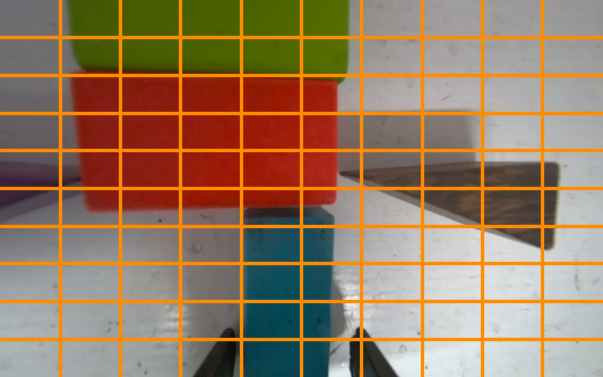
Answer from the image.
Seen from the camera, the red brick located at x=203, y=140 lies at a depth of 5.8 centimeters.
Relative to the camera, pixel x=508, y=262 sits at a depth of 11.3 centimeters.
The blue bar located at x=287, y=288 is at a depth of 7.8 centimeters.
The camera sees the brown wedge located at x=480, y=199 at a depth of 7.4 centimeters.
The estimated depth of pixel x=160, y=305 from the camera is 8.9 centimeters.
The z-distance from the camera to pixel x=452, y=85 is 9.9 centimeters.
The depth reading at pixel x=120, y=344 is 8.7 centimeters.
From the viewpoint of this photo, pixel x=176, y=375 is 9.2 centimeters away.
